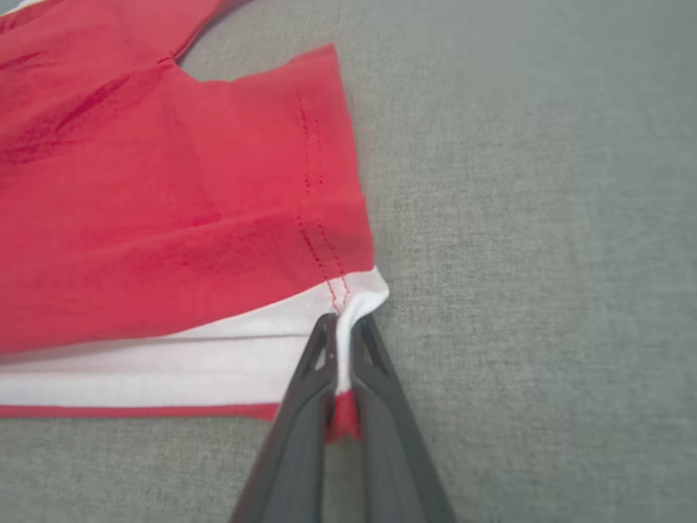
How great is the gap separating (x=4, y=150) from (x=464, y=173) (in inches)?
7.75

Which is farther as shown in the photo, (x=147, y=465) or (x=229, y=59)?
(x=229, y=59)

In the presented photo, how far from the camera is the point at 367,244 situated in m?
0.106

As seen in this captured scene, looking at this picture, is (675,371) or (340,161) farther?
(340,161)

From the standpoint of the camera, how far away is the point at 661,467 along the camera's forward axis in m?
0.069

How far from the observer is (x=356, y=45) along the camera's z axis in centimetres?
15.8

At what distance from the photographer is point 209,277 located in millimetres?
110

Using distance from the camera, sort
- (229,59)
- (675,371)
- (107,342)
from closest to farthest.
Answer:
(675,371)
(107,342)
(229,59)

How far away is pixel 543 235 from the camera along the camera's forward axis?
97 mm

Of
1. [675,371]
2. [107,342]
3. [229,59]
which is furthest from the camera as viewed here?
[229,59]

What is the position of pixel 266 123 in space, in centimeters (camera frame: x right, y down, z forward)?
(-3.0, -5.1, 13.6)

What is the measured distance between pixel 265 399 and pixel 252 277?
0.036m

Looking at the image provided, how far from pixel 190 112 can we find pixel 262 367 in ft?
0.360

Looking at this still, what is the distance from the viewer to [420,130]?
12.4cm

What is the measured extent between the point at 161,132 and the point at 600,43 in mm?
170

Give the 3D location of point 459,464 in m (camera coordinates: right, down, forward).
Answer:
(0.025, 0.045, 0.076)

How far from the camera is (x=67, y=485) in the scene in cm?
9.2

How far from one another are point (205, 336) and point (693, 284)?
0.419 feet

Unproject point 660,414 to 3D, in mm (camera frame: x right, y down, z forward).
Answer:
(66, 32, 73)

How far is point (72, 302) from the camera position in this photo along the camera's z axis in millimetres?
114

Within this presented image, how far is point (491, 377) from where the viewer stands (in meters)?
0.084

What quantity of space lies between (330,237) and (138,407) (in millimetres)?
77

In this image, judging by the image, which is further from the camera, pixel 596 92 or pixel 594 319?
pixel 596 92
